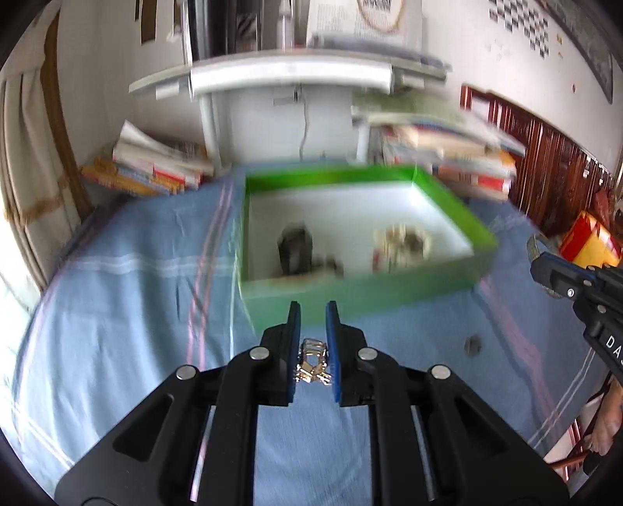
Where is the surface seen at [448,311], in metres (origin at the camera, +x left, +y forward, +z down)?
(-0.156, 0.234, 0.073)

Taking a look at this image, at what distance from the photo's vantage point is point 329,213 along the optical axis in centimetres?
36.7

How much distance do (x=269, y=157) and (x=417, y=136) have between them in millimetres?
374

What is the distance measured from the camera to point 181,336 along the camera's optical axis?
0.21 metres

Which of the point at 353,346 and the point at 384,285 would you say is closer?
the point at 353,346

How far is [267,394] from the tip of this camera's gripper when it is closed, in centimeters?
7.0

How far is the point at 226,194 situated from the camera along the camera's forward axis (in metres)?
0.41

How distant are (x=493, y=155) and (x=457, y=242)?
0.27 meters

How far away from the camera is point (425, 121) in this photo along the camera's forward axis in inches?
11.37

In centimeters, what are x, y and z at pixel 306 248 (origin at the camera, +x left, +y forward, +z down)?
(0.5, 27.2, 0.1)

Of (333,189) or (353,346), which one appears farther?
(333,189)

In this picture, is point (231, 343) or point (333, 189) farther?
point (333, 189)

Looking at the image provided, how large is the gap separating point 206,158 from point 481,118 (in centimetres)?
64.2

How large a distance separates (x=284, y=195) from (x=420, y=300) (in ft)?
0.77

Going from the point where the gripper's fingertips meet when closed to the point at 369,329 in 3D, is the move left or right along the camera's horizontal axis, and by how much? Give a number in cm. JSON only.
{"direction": "right", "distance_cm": 5.8}

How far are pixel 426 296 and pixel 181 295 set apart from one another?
0.28 metres

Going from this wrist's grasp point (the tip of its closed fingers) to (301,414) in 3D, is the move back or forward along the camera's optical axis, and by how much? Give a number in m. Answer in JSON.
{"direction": "forward", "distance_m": 0.031}

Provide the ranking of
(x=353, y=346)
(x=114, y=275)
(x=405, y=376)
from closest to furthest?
(x=405, y=376) → (x=353, y=346) → (x=114, y=275)

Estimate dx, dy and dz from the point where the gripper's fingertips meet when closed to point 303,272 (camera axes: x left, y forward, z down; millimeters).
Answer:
(7, 130, -7)

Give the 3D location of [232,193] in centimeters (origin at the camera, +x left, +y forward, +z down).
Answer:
(14.4, 41.4, -9.8)

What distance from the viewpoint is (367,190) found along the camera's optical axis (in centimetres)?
36.6

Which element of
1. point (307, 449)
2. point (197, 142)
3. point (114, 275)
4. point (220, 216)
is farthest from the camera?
point (197, 142)

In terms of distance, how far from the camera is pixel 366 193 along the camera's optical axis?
368 mm

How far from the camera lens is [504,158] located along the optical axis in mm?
367

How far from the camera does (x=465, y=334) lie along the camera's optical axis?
0.686 ft

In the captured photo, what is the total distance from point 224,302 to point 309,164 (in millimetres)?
413

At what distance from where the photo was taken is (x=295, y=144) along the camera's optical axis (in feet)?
1.83
